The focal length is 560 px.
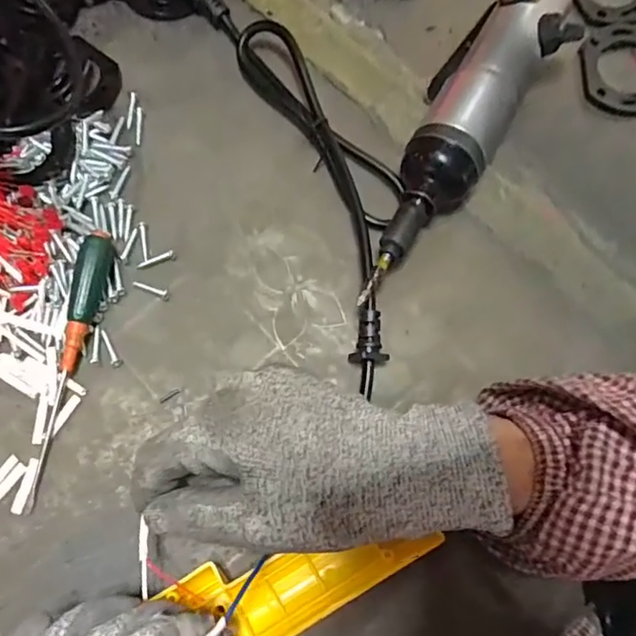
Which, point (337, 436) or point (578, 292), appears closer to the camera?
point (337, 436)

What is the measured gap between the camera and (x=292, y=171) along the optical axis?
0.34 m

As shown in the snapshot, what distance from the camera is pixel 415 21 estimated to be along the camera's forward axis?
1.231 feet

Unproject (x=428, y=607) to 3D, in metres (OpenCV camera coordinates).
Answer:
(0.053, 0.142, 0.269)

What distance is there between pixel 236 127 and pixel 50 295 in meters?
0.15

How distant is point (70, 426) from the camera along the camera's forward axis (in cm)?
28.5

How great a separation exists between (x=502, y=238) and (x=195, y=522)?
22.8cm

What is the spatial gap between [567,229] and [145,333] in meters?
0.24

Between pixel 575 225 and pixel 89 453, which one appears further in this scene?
pixel 575 225

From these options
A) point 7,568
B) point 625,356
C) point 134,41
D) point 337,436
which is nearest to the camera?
point 337,436

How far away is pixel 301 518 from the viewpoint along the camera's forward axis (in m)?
0.21

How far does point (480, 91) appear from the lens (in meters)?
0.32

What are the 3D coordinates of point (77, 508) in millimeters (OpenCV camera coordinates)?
(-125, 99, 272)

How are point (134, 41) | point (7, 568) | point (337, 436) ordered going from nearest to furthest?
1. point (337, 436)
2. point (7, 568)
3. point (134, 41)

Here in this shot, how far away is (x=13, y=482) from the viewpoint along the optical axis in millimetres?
272

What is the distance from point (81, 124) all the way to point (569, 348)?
0.990 ft

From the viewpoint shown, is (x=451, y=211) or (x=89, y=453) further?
(x=451, y=211)

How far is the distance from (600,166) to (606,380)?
0.17 m

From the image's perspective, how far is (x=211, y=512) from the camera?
8.74 inches

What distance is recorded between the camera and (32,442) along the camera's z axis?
10.93 inches

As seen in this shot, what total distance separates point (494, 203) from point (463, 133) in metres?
0.05

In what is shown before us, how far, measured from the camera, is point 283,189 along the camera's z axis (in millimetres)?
333

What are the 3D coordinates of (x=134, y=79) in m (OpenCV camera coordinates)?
(-0.112, -0.143, 0.345)
